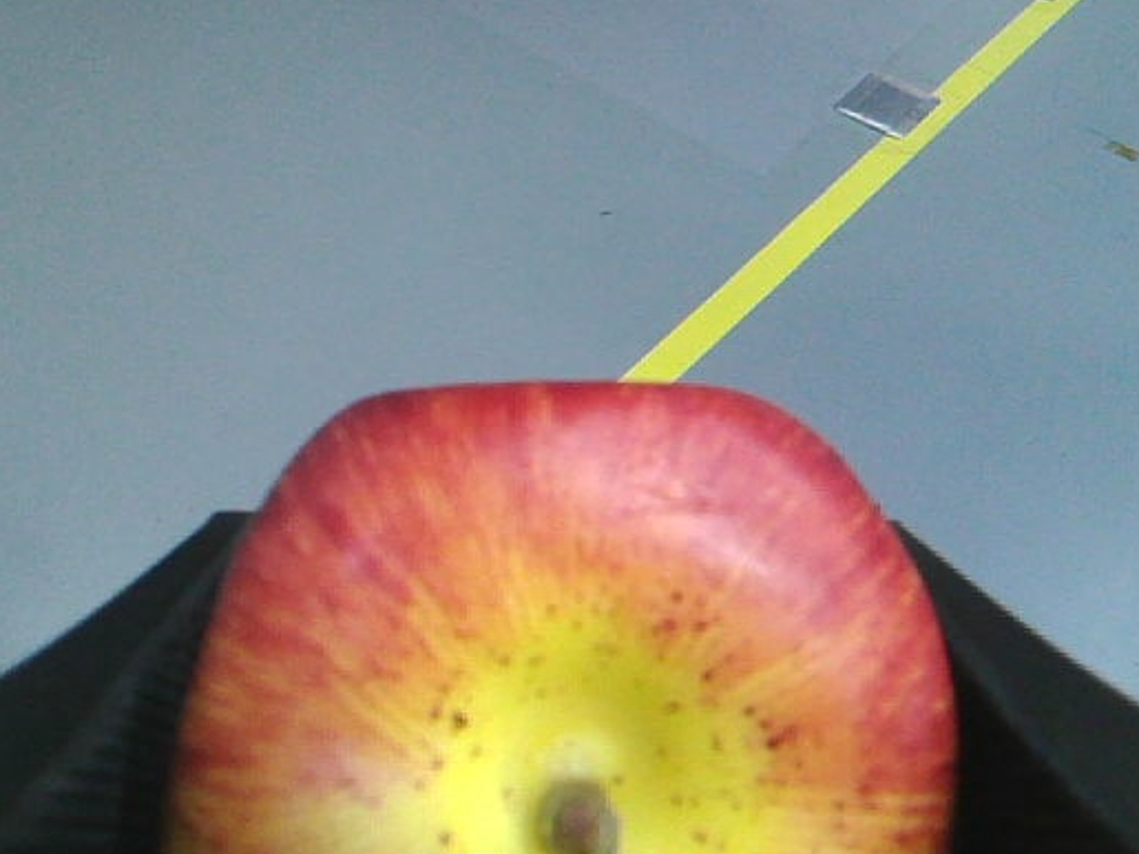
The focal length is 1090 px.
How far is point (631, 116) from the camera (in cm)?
167.3
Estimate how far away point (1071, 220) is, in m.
1.487
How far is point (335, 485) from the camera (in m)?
0.094
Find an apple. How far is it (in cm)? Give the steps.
Location: (547, 633)
Edges: (206, 634), (941, 634)
Span in pixels = 941 - 206 = 735 px
Physical span ~ 6.1 cm
Distance = focal length * physical span / span in pixels = 1090 * 6.1 / 735 = 9.0 cm
